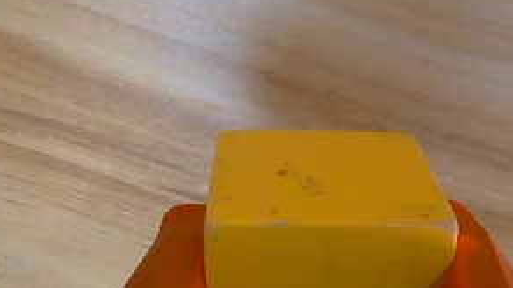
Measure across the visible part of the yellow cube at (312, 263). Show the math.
Real span ≈ 4.2 cm
Edge pixels: (206, 263), (448, 263)
Span in the image = 448 − 206 = 242 px
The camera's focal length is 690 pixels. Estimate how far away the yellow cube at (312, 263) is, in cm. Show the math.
Distance from the camera = focal length × real span ÷ span in the image = 690 × 4.2 ÷ 242 = 12.0 cm
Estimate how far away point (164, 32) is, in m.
0.179
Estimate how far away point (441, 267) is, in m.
0.119
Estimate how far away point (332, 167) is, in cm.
13.0
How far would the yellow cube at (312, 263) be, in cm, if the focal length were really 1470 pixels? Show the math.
Distance from the camera = focal length × real span ÷ span in the image = 1470 × 4.2 ÷ 242 = 25.5 cm
